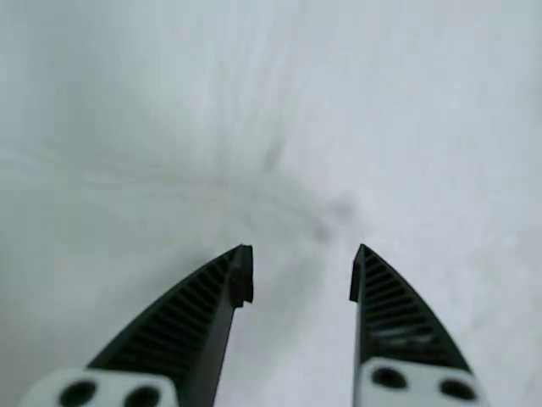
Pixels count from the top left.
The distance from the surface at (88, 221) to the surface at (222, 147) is 5.8 cm.
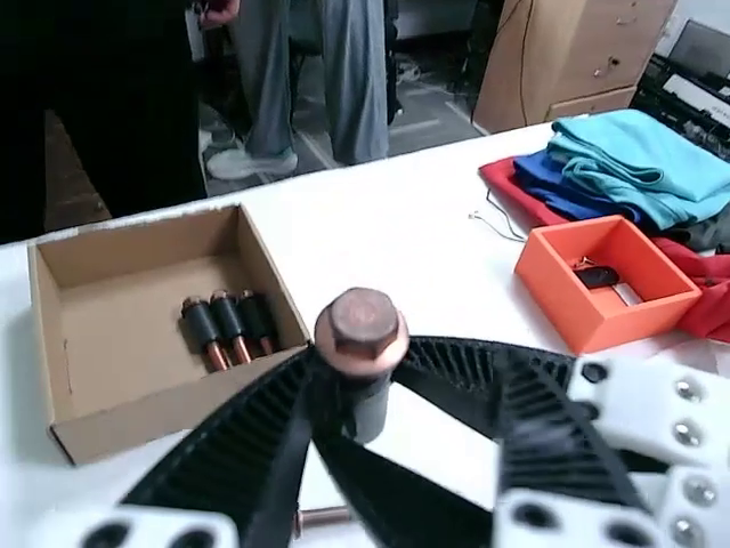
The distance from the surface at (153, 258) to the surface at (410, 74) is 190.3 cm.
